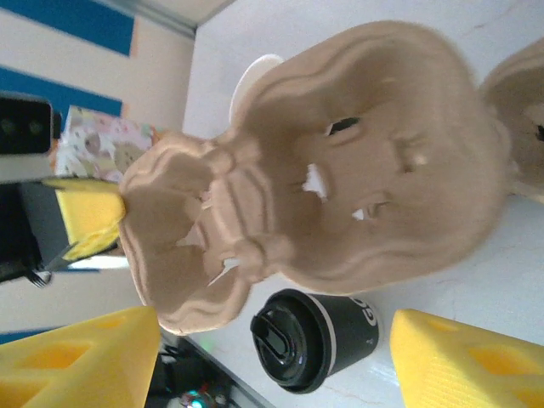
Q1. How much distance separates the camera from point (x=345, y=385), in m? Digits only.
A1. 0.383

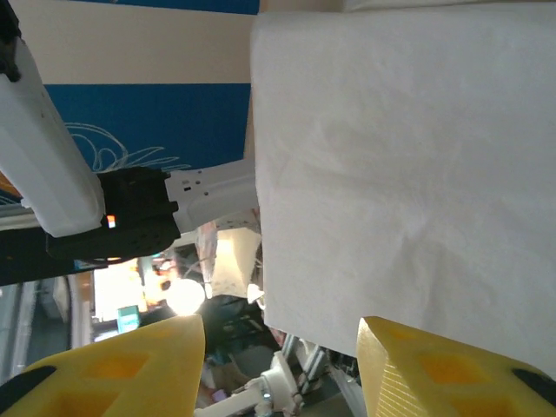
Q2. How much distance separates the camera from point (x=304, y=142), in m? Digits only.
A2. 0.193

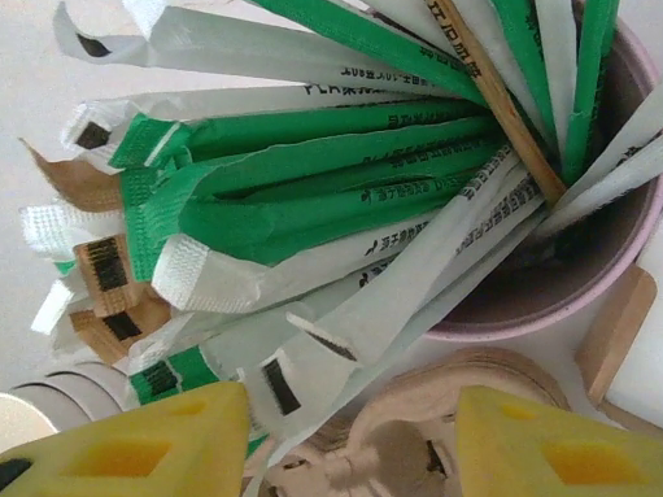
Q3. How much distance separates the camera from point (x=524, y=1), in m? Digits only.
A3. 0.129

